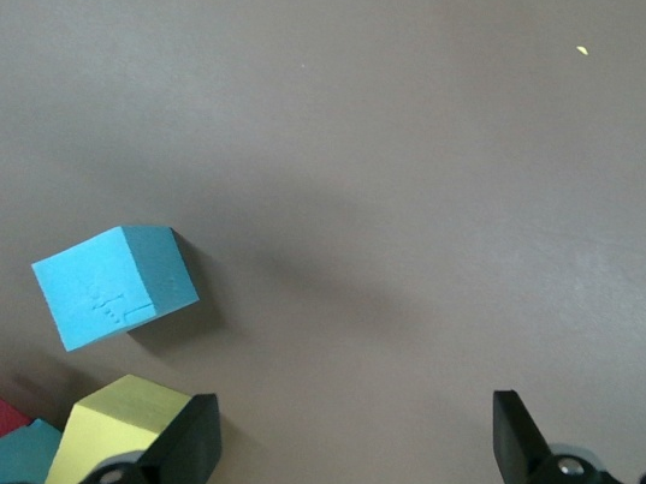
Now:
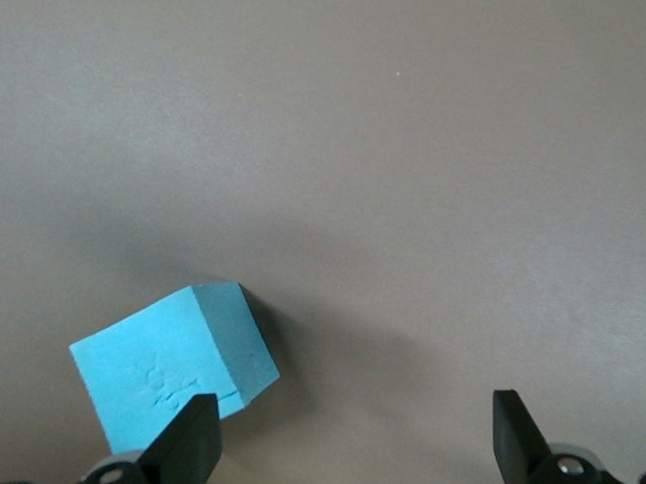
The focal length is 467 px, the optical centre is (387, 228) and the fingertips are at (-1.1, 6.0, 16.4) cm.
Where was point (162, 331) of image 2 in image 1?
[99, 257]
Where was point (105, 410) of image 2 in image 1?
[57, 312]
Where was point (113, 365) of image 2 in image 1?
[63, 280]
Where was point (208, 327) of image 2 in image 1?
[133, 256]
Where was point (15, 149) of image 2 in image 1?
out of view
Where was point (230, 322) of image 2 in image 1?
[155, 255]
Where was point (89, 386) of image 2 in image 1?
[46, 294]
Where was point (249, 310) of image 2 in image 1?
[177, 248]
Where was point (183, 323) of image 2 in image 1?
[115, 252]
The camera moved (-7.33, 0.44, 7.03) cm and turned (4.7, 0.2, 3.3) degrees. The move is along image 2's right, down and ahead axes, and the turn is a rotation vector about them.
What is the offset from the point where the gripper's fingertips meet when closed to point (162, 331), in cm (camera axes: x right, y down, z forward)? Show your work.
Match in image 1: (99, 257)
Lens distortion: small
With the camera's turn undone = (99, 257) rotated by (-4.7, -0.2, -3.3) degrees = (97, 313)
Disparity in x = 97 − 162 = -65 px
Pixels from centre = 97 − 387 = -290 px
Depth = (focal length × move right − pixels from centre × move ahead) / disparity = (467 × (-7.33) − (-290) × 7.03) / (-65) = (-3423.11 − (-2038.7)) / (-65) = -1384.41 / (-65) = 21.3 cm
Right of the camera = (x − centre x) × depth / focal length = (162 − 387) × 21.3 / 467 = -10.3 cm
Down from the camera = (y − centre y) × depth / focal length = (331 − 228) × 21.3 / 467 = 4.7 cm
From the fingertips = (right, down, depth) − fingertips = (-10.3, 4.7, 21.3) − (-1.1, 6.0, 16.4) = (-9.2, -1.3, 4.9) cm
If I closed now, would that point be between the fingertips? no
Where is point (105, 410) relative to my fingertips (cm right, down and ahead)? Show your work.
Match in image 1: (57, 312)
Lens distortion: small
With the camera's turn undone = (57, 312) rotated by (-4.7, -0.2, -3.3) degrees = (54, 372)
Disparity in x = 54 − 105 = -51 px
Pixels from centre = 54 − 387 = -333 px
Depth = (focal length × move right − pixels from centre × move ahead) / disparity = (467 × (-7.33) − (-333) × 7.03) / (-51) = (-3423.11 − (-2340.99)) / (-51) = -1082.12 / (-51) = 21.2 cm
Right of the camera ≈ -13.0 cm
Down from the camera ≈ 8.4 cm
From the fingertips = (right, down, depth) − fingertips = (-13.0, 8.4, 21.2) − (-1.1, 6.0, 16.4) = (-11.9, 2.4, 4.8) cm
If I closed now, would that point be between the fingertips? no
